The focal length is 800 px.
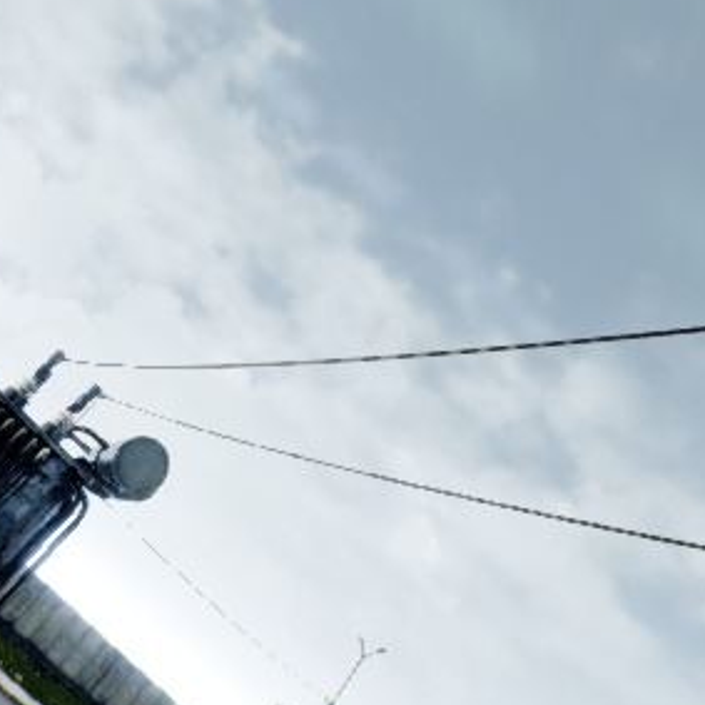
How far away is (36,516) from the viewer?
1116cm

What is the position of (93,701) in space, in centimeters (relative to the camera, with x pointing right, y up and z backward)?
(-1568, -2052, -4902)

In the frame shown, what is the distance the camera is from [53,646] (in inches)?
1907

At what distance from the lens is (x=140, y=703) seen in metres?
50.1

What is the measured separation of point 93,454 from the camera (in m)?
13.9

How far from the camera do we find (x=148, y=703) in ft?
165

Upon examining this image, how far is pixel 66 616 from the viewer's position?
160 ft

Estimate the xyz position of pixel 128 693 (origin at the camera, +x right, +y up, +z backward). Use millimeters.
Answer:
(-13833, -20407, -49871)

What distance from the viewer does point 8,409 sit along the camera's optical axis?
1105 centimetres

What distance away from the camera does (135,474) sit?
11400mm

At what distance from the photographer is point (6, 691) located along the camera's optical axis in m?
35.1
